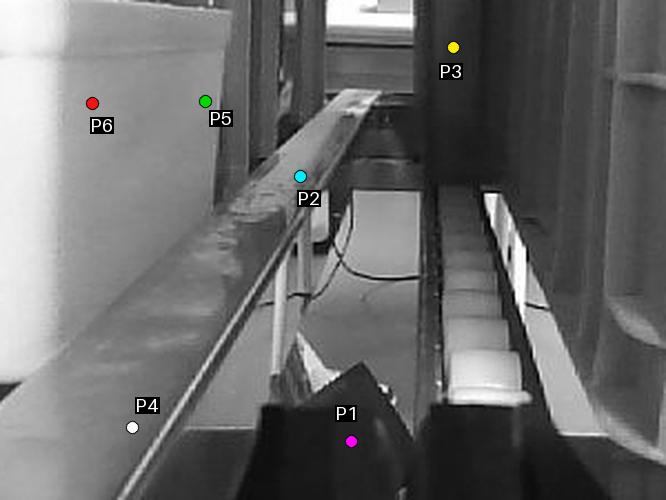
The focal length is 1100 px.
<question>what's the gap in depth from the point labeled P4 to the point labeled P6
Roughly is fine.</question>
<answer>76 mm</answer>
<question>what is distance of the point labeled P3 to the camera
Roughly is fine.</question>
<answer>668 mm</answer>
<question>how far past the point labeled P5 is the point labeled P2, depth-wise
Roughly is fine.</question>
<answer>80 mm</answer>
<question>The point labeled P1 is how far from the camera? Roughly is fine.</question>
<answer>101 mm</answer>
